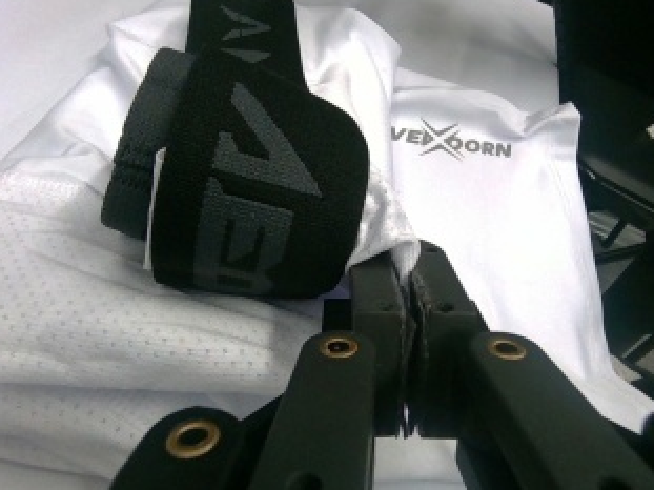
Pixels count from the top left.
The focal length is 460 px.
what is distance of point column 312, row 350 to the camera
about 2.8 in
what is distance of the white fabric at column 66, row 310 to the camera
about 3.7 in
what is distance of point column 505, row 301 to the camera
about 6.6 in
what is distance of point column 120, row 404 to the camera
about 3.4 in
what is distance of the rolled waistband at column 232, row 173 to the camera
about 3.8 in
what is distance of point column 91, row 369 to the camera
about 3.8 in
